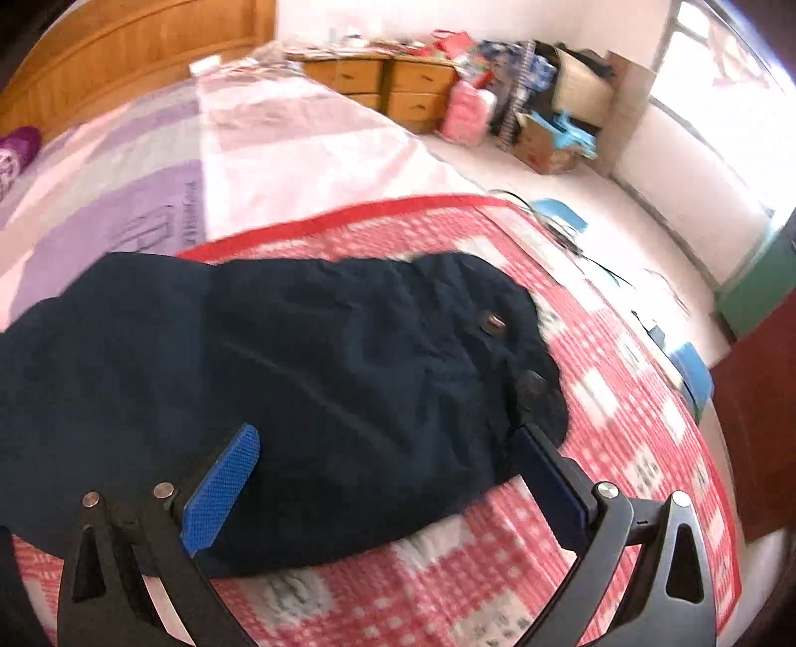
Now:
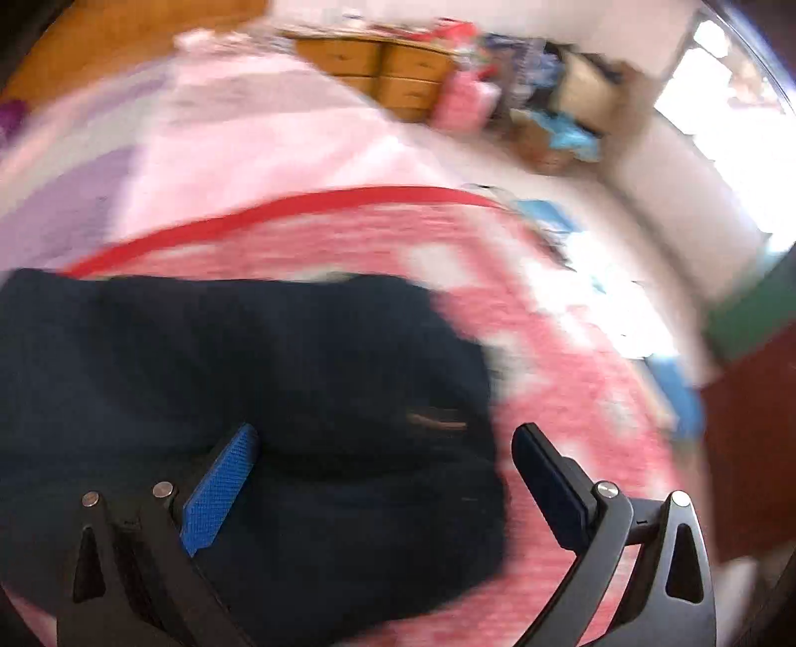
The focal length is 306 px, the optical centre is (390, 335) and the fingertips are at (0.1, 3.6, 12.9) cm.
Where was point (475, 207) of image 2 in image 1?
[504, 210]
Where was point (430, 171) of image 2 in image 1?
[460, 181]
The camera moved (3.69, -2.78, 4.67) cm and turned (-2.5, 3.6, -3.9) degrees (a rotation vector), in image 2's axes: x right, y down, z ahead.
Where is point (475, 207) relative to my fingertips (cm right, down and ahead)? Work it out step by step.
In image 1: (504, 210)
Lens distortion: too large to triangulate
Estimated depth ≈ 24.7 cm
Right of the camera ≈ 7.5 cm
Down from the camera ≈ -11.3 cm
Offset = (right, down, depth) - fingertips = (7.5, -11.3, 24.7) - (0.1, 3.6, 12.9) = (7.4, -14.9, 11.8) cm
Between the fingers? no
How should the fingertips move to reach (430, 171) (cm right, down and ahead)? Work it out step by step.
In image 1: (460, 181)
Lens distortion: too large to triangulate
Estimated depth ≈ 26.4 cm
Right of the camera ≈ 3.8 cm
Down from the camera ≈ -15.8 cm
Offset = (right, down, depth) - fingertips = (3.8, -15.8, 26.4) - (0.1, 3.6, 12.9) = (3.7, -19.4, 13.5) cm
Between the fingers? no
